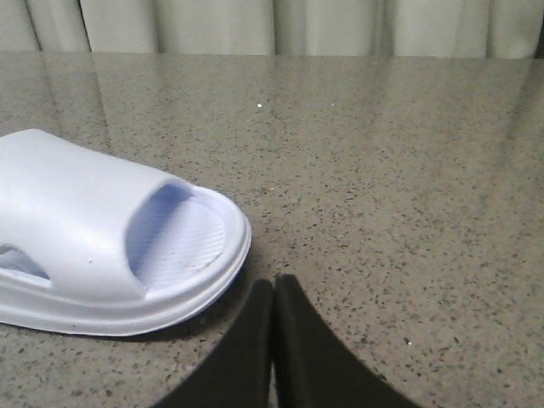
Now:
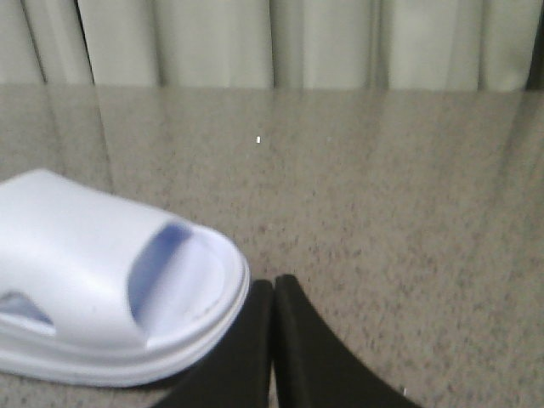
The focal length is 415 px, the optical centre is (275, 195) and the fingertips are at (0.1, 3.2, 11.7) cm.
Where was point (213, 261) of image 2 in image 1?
[214, 220]
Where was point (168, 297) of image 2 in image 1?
[168, 251]
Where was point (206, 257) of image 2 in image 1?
[206, 216]
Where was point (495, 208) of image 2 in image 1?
[504, 171]
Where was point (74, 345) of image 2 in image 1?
[71, 297]
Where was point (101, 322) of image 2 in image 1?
[99, 275]
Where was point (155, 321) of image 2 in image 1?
[155, 275]
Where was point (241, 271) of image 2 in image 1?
[243, 230]
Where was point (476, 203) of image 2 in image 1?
[484, 166]
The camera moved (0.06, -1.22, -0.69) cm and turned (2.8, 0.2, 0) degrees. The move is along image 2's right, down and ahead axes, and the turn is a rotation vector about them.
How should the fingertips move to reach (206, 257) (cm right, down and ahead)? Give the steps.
Same point in image 1: (206, 216)
Lens distortion: small
Without the rotation = (206, 216) rotated by (-2.8, -0.2, 0) degrees = (204, 236)
Disparity in y = 236 - 257 = -21 px
Pixels from centre = 236 - 195 = 41 px
Depth = (focal length × move down - pixels from centre × move ahead) / disparity = (415 × (-1.22) - 41 × (-0.69)) / (-21) = (-506.3 - (-28.29)) / (-21) = -478.01 / (-21) = 22.8 cm
Right of the camera = (x - centre x) × depth / focal length = (206 - 275) × 22.8 / 415 = -3.8 cm
Down from the camera = (y - centre y) × depth / focal length = (257 - 195) × 22.8 / 415 = 3.4 cm
From the fingertips = (right, down, depth) - fingertips = (-3.8, 3.4, 22.8) - (0.1, 3.2, 11.7) = (-3.9, 0.2, 11.1) cm
Between the fingers? no
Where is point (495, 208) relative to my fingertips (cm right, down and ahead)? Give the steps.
Same point in image 1: (504, 171)
Lens distortion: small
Without the rotation = (504, 171) rotated by (-2.8, -0.2, 0) degrees = (502, 191)
Disparity in y = 191 - 208 = -17 px
Pixels from centre = 191 - 195 = -4 px
Depth = (focal length × move down - pixels from centre × move ahead) / disparity = (415 × (-1.22) - (-4) × (-0.69)) / (-17) = (-506.3 - 2.76) / (-17) = -509.06 / (-17) = 29.9 cm
Right of the camera ≈ 15.7 cm
Down from the camera ≈ 1.0 cm
From the fingertips = (right, down, depth) - fingertips = (15.7, 1.0, 29.9) - (0.1, 3.2, 11.7) = (15.6, -2.2, 18.2) cm
Between the fingers? no
